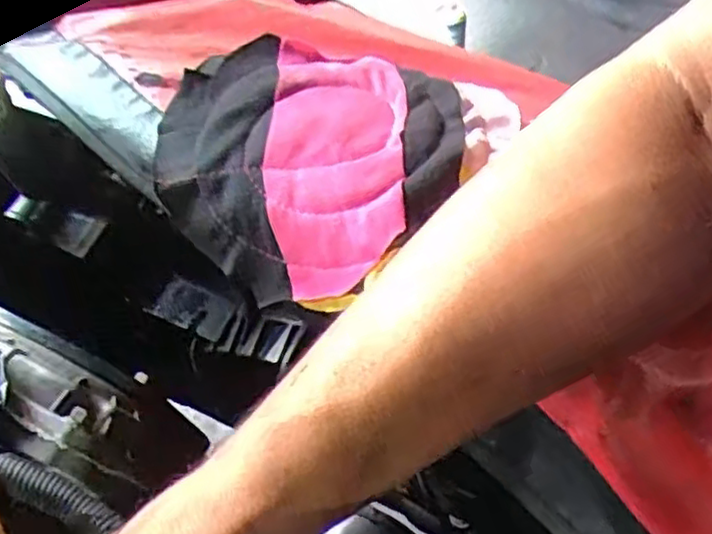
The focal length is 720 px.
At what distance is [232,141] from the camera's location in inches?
14.00

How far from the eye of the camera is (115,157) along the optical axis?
1.264ft

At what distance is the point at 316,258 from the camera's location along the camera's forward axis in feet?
1.093

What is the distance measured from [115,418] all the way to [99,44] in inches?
8.39

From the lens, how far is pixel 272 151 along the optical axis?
34.2cm

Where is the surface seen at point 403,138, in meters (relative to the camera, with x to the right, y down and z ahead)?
(0.023, -0.062, 0.348)

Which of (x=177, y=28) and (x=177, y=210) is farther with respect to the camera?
(x=177, y=28)

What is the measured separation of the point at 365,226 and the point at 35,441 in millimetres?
183

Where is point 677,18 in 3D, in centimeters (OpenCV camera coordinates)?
(12.3, -9.5, 27.4)

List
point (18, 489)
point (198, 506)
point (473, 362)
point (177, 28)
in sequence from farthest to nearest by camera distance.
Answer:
point (177, 28), point (18, 489), point (473, 362), point (198, 506)

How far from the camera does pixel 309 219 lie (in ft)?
1.092

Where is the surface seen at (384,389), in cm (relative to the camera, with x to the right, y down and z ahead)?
(0.9, 3.9, 22.7)

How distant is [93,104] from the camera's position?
1.293ft

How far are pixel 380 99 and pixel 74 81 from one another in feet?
0.558

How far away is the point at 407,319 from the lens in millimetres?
241

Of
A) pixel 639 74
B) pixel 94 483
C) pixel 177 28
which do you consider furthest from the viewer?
pixel 177 28

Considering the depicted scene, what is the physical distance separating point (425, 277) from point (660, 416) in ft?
0.461

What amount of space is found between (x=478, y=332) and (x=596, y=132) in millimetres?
89

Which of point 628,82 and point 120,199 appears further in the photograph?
point 120,199

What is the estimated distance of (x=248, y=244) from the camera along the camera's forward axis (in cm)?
34.6

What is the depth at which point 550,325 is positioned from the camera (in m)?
0.243

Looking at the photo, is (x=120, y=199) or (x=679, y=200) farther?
(x=120, y=199)

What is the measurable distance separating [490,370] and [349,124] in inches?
6.36
